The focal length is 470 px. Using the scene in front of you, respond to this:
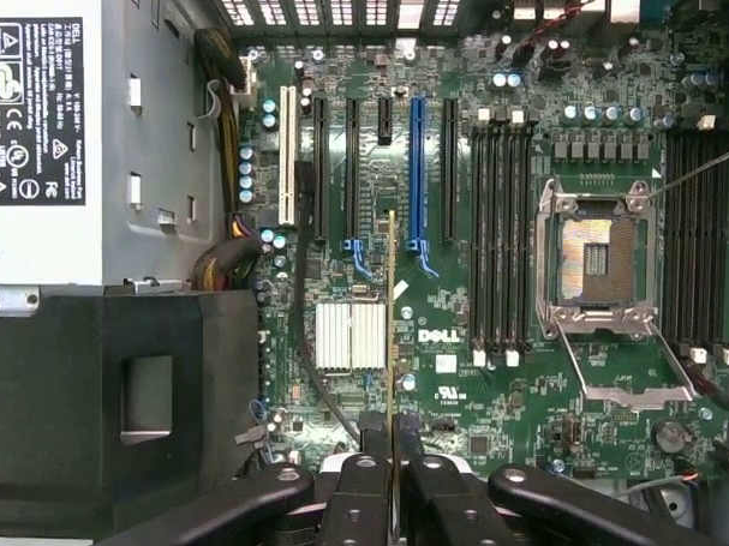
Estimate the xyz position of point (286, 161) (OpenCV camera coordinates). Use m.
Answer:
(-0.048, -0.069, 0.293)

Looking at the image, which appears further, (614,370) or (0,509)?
(614,370)

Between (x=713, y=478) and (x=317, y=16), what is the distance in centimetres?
38.6

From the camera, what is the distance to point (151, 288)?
0.639 ft

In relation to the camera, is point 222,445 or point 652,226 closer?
point 222,445

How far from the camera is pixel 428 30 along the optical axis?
0.985 ft

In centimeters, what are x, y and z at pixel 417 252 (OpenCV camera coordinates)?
(3.4, -1.3, 30.5)

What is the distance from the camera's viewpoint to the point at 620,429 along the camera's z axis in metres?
0.306

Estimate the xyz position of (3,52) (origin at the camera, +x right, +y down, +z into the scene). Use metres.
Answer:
(-0.124, -0.076, 0.162)

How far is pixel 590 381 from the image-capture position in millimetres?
305

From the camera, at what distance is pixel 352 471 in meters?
0.104

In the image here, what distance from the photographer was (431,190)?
305 mm

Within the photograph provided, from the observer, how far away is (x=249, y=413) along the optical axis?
26.2 centimetres

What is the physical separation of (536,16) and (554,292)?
17.1cm

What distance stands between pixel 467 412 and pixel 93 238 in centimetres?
23.9

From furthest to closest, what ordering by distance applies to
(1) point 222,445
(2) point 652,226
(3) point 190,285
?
(2) point 652,226 > (3) point 190,285 > (1) point 222,445

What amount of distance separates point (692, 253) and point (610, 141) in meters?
0.089

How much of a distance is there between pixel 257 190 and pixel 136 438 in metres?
0.177

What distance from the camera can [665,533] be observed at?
79 mm

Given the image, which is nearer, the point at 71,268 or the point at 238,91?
the point at 71,268

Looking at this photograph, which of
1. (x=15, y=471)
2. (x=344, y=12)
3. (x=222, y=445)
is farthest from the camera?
(x=344, y=12)

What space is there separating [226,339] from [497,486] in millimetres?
156

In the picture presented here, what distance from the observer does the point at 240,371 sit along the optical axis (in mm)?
246
